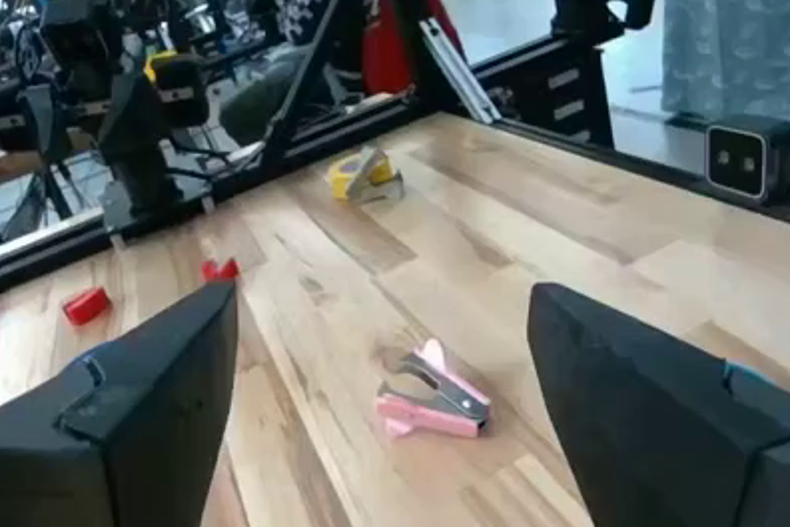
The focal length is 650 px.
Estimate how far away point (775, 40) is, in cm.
183.9
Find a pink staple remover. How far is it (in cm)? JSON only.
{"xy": [451, 414], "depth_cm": 32.1}
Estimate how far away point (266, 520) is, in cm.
31.0
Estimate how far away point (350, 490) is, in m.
0.31
